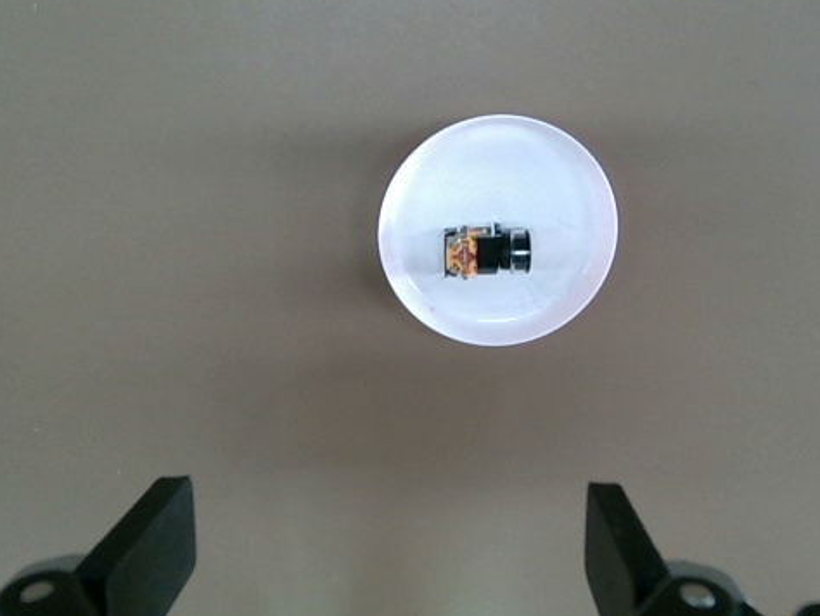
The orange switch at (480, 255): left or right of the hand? Right!
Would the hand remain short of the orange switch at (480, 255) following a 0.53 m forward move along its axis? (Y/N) N
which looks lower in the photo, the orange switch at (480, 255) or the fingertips The fingertips
